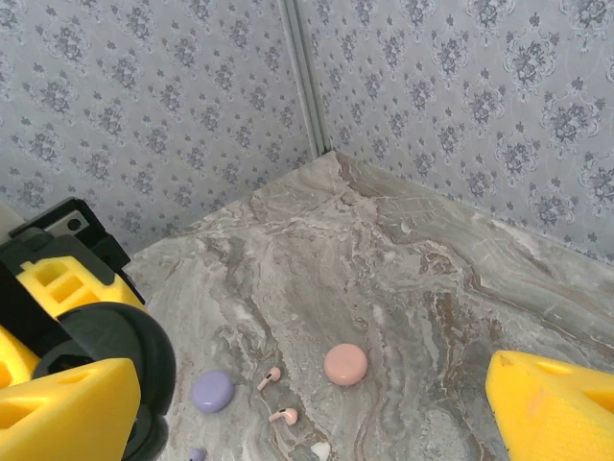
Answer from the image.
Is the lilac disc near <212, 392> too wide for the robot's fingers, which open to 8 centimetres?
No.
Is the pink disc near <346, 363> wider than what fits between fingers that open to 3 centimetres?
Yes.
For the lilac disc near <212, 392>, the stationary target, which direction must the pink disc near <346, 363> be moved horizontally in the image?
Left.
